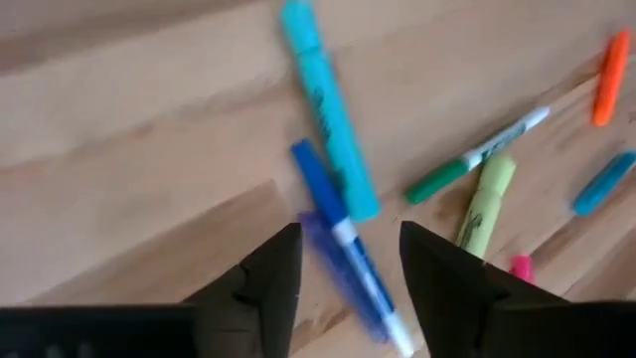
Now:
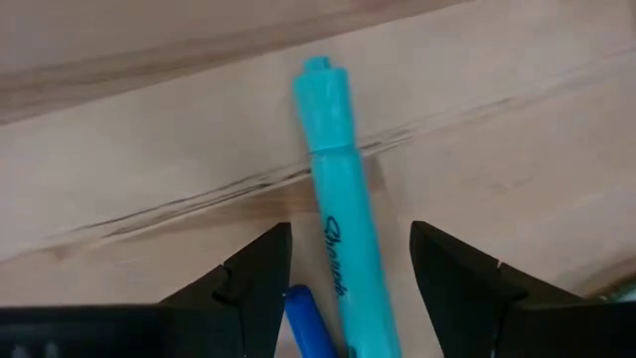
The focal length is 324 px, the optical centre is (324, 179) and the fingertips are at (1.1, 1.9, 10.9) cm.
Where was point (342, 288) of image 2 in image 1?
[328, 134]
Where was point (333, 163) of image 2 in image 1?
[311, 59]
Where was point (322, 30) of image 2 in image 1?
out of view
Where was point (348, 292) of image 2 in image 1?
[332, 134]
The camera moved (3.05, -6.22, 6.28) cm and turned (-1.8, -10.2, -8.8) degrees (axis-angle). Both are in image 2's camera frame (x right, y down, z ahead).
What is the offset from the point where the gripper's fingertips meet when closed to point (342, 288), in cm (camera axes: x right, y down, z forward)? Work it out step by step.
In image 1: (328, 134)
Lens distortion: small
With the camera's turn undone = (328, 134) rotated by (1.8, 10.2, 8.8) degrees = (394, 128)
Disparity in y = 128 − 288 = -160 px
Pixels from centre = 128 − 179 = -51 px
Depth = (focal length × move down − pixels from centre × move ahead) / disparity = (324 × (-6.22) − (-51) × 6.28) / (-160) = (-2015.28 − (-320.28)) / (-160) = -1695 / (-160) = 10.6 cm
Right of the camera = (x − centre x) × depth / focal length = (342 − 324) × 10.6 / 324 = 0.6 cm
Down from the camera = (y − centre y) × depth / focal length = (288 − 179) × 10.6 / 324 = 3.6 cm
From the fingertips = (right, down, depth) − fingertips = (0.6, 3.6, 10.6) − (1.1, 1.9, 10.9) = (-0.5, 1.7, -0.3) cm
Between the fingers? maybe
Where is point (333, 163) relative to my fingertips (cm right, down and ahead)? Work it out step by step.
In image 1: (311, 59)
Lens distortion: small
With the camera's turn undone = (311, 59) rotated by (1.8, 10.2, 8.8) degrees = (389, 49)
Disparity in y = 49 − 163 = -114 px
Pixels from centre = 49 − 179 = -130 px
Depth = (focal length × move down − pixels from centre × move ahead) / disparity = (324 × (-6.22) − (-130) × 6.28) / (-114) = (-2015.28 − (-816.4)) / (-114) = -1198.88 / (-114) = 10.5 cm
Right of the camera = (x − centre x) × depth / focal length = (333 − 324) × 10.5 / 324 = 0.3 cm
Down from the camera = (y − centre y) × depth / focal length = (163 − 179) × 10.5 / 324 = -0.5 cm
From the fingertips = (right, down, depth) − fingertips = (0.3, -0.5, 10.5) − (1.1, 1.9, 10.9) = (-0.8, -2.4, -0.4) cm
Between the fingers? no
